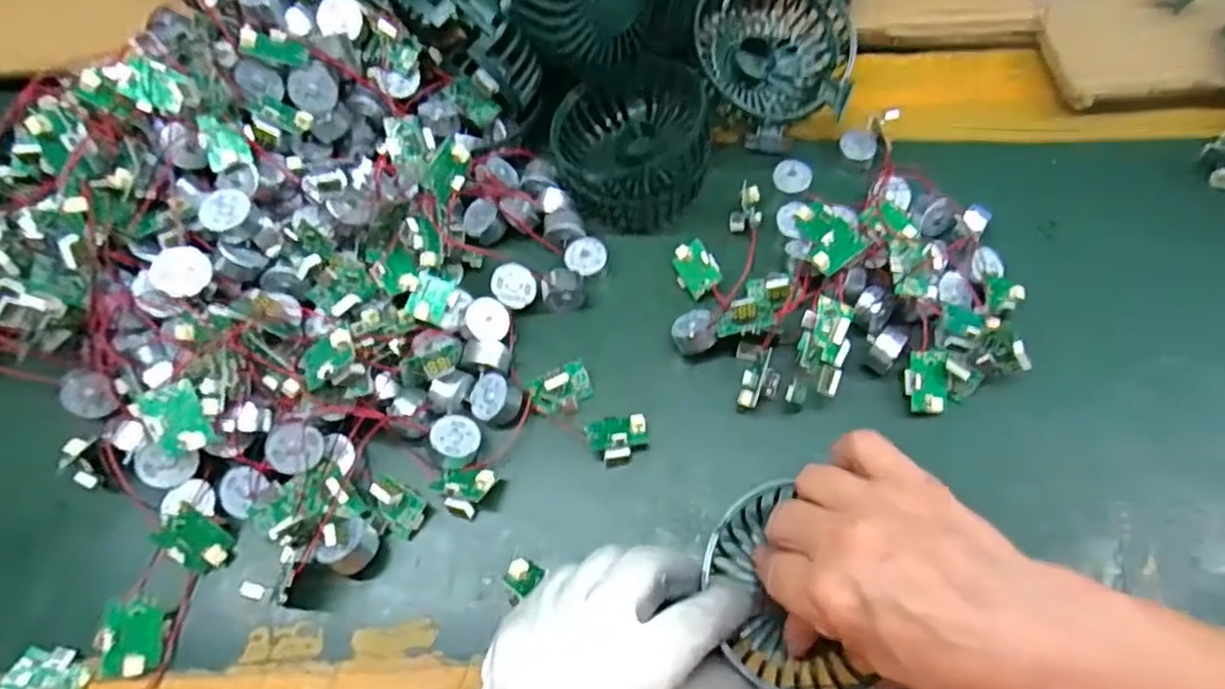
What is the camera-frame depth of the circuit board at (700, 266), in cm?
39.1
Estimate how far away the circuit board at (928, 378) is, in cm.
35.7
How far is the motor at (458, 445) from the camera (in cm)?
34.2
